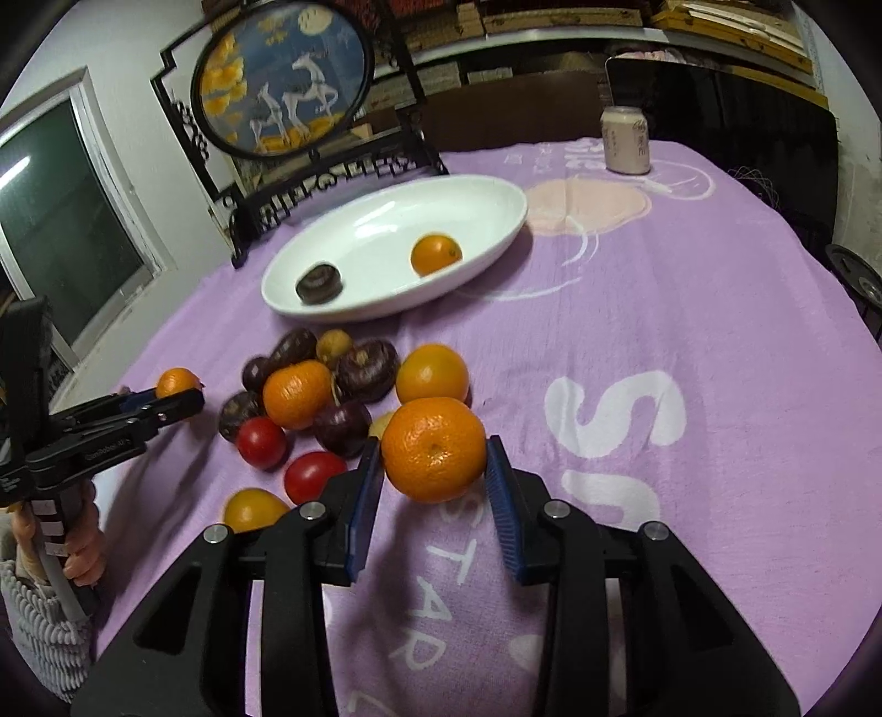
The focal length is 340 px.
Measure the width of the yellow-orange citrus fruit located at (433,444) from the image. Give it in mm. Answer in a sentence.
A gripper closing on the yellow-orange citrus fruit located at (433,444) needs an opening of about 35 millimetres.
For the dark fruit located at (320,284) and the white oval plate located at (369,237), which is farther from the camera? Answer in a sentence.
Ranking the dark fruit located at (320,284) and the white oval plate located at (369,237) by depth, the farther comes out as the white oval plate.
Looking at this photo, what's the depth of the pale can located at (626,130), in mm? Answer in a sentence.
From the viewpoint of this photo, the pale can located at (626,130) is 296 millimetres away.
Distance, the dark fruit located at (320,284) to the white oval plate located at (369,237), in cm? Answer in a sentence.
The actual distance between the dark fruit located at (320,284) and the white oval plate located at (369,237) is close to 12.6 centimetres.
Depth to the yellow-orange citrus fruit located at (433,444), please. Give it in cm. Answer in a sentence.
The estimated depth of the yellow-orange citrus fruit located at (433,444) from the camera is 10.7 centimetres.
